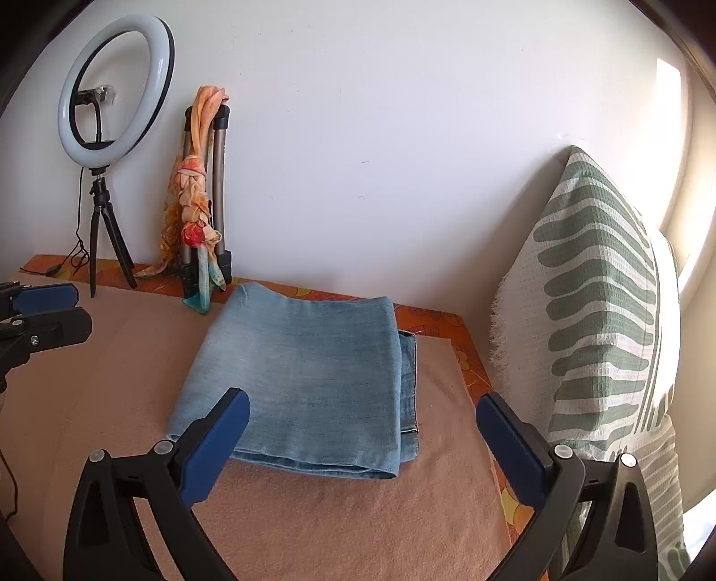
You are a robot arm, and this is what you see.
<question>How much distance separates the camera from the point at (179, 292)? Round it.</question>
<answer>15 inches</answer>
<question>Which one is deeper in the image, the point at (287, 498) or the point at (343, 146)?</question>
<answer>the point at (343, 146)</answer>
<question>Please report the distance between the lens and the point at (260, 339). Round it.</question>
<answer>13 inches</answer>
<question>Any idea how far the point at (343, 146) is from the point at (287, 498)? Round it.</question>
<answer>17 inches</answer>
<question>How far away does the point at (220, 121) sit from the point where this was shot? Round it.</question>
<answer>10 inches</answer>
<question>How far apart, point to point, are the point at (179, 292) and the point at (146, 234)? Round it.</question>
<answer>6 inches</answer>
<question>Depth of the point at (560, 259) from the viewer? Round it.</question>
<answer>14 inches</answer>
